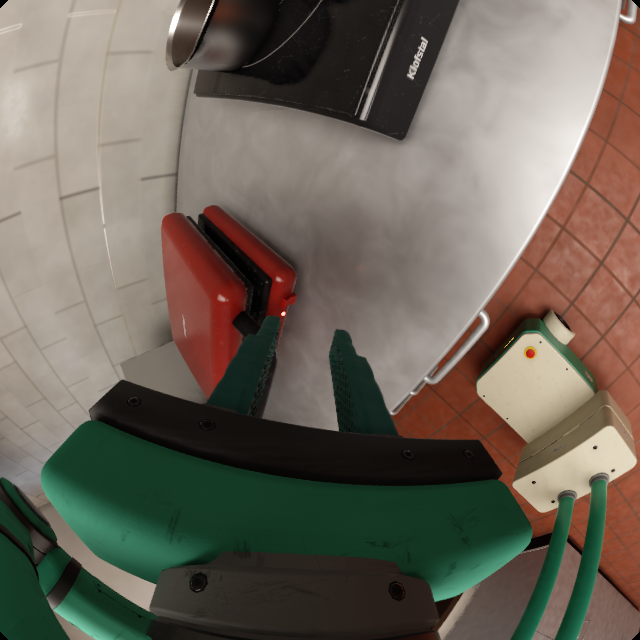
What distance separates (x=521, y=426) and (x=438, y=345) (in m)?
0.947

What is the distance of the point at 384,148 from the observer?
205 millimetres

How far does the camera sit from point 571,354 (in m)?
0.660

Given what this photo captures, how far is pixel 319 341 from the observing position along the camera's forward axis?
0.363 m

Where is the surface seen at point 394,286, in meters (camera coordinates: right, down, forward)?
(0.072, -0.033, 0.253)

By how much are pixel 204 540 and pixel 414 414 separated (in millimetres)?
1604

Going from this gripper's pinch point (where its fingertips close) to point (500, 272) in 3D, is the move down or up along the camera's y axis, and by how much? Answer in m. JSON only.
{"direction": "up", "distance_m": 0.051}

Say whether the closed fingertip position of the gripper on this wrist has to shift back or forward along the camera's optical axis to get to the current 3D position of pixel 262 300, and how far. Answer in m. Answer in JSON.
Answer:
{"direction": "forward", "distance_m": 0.118}

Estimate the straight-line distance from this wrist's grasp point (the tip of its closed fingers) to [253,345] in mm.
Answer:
69

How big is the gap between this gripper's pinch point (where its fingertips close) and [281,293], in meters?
0.128

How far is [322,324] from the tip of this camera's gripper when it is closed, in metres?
0.140

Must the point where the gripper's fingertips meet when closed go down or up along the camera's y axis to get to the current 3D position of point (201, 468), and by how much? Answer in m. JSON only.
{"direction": "down", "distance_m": 0.020}

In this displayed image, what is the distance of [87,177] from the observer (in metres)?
0.366

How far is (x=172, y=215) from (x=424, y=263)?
0.349 m

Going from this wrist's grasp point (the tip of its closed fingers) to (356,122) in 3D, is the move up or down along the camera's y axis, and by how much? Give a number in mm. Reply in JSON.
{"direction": "up", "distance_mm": 154}

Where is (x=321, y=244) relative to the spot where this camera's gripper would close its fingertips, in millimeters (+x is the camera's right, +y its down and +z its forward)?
(13, -100, 93)

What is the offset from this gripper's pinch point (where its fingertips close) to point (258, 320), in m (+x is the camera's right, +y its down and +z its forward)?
(-0.070, -0.013, 0.141)

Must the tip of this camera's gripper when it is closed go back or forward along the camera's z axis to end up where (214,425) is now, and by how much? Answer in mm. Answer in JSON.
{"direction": "back", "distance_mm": 142}

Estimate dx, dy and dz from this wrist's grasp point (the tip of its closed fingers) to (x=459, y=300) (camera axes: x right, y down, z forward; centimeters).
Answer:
(13.1, -3.0, 0.3)

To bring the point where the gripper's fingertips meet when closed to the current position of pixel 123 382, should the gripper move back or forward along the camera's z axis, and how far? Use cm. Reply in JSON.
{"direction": "back", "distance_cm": 13.9}
